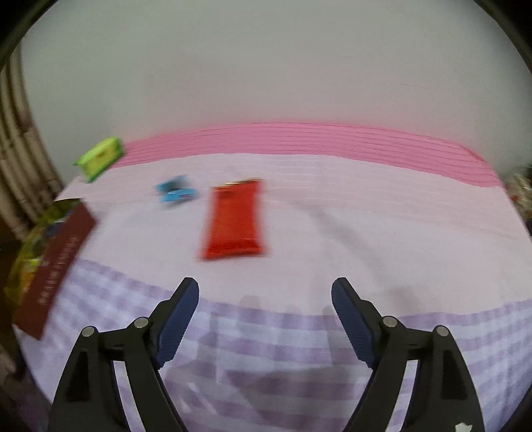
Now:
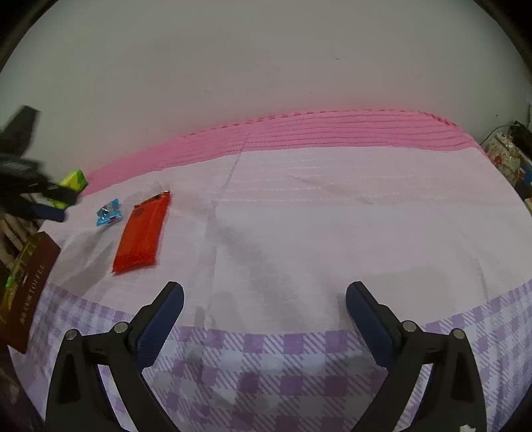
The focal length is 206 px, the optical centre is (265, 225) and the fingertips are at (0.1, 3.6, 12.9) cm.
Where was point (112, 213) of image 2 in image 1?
[183, 190]
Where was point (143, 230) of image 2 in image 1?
[243, 215]
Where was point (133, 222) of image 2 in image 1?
[224, 205]
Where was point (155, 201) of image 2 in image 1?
[247, 186]
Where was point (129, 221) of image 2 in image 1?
[215, 203]
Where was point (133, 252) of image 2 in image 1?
[238, 238]
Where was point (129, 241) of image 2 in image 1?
[227, 225]
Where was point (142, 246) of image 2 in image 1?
[247, 233]
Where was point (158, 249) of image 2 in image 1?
[265, 239]
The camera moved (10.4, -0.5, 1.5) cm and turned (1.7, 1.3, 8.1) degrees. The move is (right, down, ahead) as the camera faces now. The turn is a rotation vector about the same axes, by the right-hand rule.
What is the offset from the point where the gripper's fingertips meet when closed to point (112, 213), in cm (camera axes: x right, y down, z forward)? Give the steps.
In image 1: (183, 190)
Lens distortion: too large to triangulate
Estimated depth ~ 23.5 cm
Right of the camera ~ -21.8 cm
Down from the camera ~ -1.8 cm
From the fingertips = (right, down, depth) - fingertips = (-21.8, -1.8, 23.5) - (0.1, 3.6, 12.9) = (-21.9, -5.4, 10.6) cm
Between the fingers? no
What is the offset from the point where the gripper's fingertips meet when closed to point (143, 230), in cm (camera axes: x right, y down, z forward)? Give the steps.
In image 1: (243, 215)
Lens distortion: too large to triangulate
Estimated depth ~ 19.3 cm
Right of the camera ~ -13.0 cm
Down from the camera ~ 0.5 cm
From the fingertips = (right, down, depth) - fingertips = (-13.0, 0.5, 19.3) - (0.1, 3.6, 12.9) = (-13.1, -3.1, 6.4) cm
Between the fingers? no
